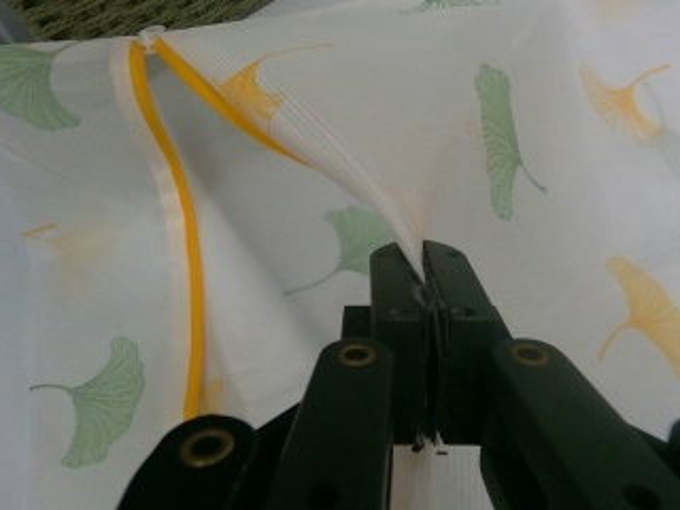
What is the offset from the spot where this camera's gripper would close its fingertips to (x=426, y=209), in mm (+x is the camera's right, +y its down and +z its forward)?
(26, -29, 120)

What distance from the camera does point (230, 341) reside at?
219 millimetres

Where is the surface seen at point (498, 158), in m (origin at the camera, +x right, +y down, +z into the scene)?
(0.084, -0.051, 0.238)

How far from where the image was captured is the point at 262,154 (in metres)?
0.259

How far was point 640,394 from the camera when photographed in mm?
183

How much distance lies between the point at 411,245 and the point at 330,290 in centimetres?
10.8

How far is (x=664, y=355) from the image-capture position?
7.39 inches

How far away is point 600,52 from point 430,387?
26.7 centimetres

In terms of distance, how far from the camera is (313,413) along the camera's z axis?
0.198 ft

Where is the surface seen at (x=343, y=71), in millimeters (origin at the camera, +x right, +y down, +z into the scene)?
(2, -104, 261)

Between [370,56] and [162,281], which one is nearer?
[162,281]

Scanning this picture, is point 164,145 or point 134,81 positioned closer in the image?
point 134,81

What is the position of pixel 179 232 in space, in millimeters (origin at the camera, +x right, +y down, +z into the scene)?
(-83, -12, 247)

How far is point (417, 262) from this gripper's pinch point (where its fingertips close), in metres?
0.006

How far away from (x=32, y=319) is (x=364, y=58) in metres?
0.222

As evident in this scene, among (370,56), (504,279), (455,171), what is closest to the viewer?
(504,279)

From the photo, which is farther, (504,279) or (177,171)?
(177,171)

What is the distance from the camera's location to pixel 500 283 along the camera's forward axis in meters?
0.211

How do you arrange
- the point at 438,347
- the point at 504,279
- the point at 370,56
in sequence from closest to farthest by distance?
the point at 438,347
the point at 504,279
the point at 370,56

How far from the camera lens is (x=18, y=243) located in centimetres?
25.8

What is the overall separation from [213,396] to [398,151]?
151mm

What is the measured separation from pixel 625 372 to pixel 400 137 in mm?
157

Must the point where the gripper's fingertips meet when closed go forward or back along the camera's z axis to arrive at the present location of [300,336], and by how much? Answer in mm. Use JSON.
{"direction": "forward", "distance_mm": 103}

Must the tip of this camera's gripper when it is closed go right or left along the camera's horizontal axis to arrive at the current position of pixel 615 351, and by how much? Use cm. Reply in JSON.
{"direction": "right", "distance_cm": 10.2}

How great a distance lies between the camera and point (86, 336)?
22.8cm

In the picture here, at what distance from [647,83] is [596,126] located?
0.150 ft

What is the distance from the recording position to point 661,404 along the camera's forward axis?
180 millimetres
